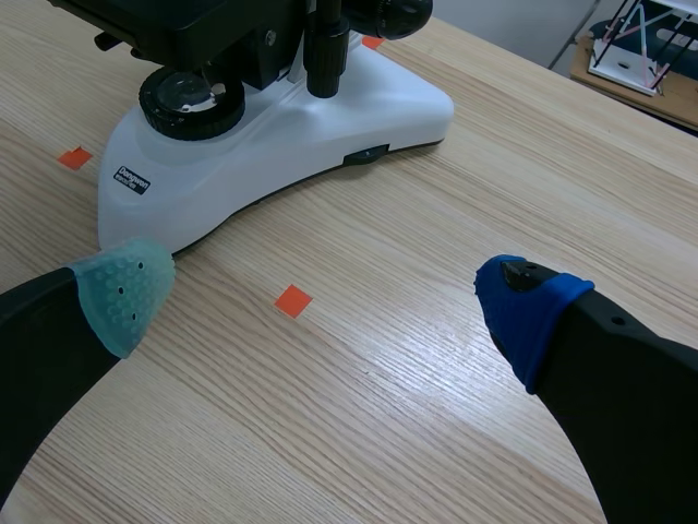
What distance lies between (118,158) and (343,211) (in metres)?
0.162

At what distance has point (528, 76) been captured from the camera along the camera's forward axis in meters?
0.462

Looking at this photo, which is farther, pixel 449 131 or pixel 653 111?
pixel 653 111

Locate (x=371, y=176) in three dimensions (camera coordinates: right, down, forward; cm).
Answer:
(1.3, -7.1, 36.5)

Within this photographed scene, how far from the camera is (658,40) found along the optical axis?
3.481ft

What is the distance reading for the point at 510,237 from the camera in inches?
13.87

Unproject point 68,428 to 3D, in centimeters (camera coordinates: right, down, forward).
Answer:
(-16.8, 9.8, 24.5)

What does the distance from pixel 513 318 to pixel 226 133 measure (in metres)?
0.229

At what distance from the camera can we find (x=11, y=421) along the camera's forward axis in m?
0.076

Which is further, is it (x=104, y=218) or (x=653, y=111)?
(x=653, y=111)

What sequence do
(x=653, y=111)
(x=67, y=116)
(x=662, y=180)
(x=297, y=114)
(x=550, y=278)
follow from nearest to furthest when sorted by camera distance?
(x=550, y=278), (x=297, y=114), (x=67, y=116), (x=662, y=180), (x=653, y=111)

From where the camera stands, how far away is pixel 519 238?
1.157ft

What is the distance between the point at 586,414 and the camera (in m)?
0.083

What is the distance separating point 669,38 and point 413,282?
1.170 m

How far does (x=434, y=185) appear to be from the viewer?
0.369m

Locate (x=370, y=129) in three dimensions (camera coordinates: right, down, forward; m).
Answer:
(0.011, -0.102, 0.334)

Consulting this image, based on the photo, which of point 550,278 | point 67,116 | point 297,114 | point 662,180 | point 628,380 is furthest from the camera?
point 662,180

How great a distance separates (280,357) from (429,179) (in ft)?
0.648

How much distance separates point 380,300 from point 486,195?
14.2 cm

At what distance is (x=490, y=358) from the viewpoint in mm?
299

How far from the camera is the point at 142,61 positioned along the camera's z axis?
0.400m

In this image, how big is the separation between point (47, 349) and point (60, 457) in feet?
0.696

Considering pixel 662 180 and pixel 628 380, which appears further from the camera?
pixel 662 180
